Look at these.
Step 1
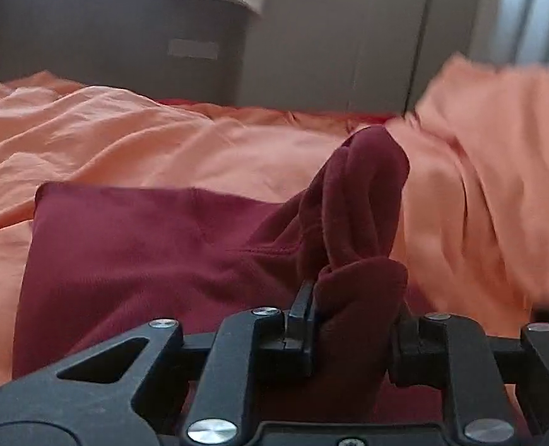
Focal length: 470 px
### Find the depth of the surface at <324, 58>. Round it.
179 cm

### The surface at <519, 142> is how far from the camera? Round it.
57 cm

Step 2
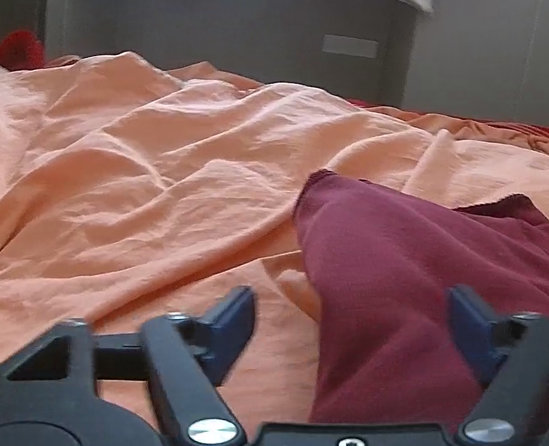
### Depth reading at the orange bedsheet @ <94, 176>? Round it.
40 cm

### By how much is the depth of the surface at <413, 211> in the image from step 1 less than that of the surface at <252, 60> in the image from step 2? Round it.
169 cm

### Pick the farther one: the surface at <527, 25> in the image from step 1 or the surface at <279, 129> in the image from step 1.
the surface at <527, 25> in the image from step 1

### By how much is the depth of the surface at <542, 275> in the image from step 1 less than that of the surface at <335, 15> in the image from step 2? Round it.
161 cm

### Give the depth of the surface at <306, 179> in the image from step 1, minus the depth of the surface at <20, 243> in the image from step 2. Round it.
14 cm

